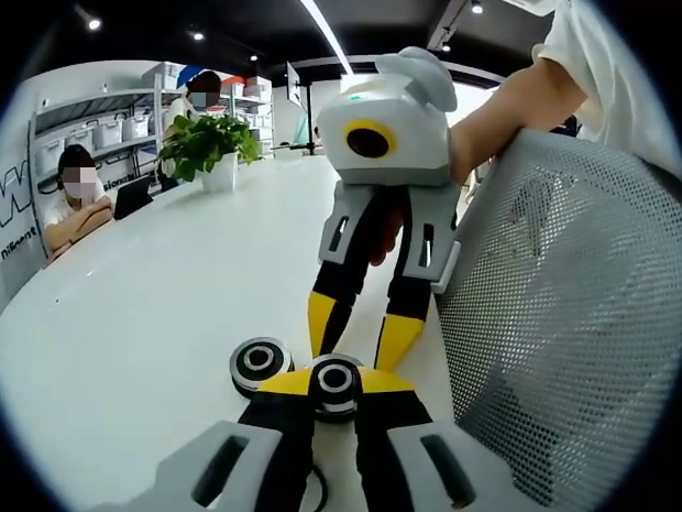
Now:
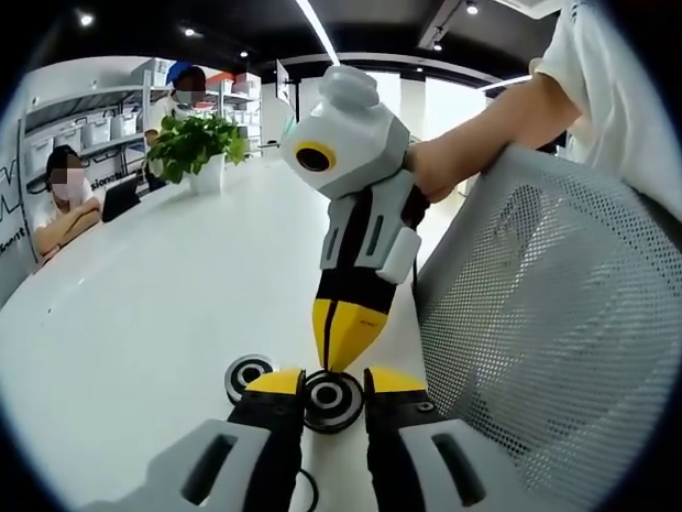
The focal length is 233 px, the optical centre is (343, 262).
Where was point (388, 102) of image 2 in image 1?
hidden
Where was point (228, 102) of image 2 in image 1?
[239, 106]
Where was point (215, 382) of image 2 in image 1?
[220, 369]
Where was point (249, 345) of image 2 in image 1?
[258, 329]
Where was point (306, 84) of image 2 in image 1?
[317, 86]
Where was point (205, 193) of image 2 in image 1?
[217, 191]
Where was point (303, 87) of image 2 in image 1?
[313, 89]
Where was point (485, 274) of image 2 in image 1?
[505, 256]
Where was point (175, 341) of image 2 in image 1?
[181, 328]
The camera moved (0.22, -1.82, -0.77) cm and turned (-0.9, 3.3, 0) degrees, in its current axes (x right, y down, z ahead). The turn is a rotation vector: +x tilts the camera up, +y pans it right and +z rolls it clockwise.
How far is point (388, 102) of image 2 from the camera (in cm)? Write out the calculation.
Same point in image 1: hidden, so can't triangulate
Depth ≈ 447.1 cm
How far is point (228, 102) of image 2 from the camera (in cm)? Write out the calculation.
Same point in image 1: (239, 106)
Lens distortion: too large to triangulate
Depth ≈ 307.1 cm
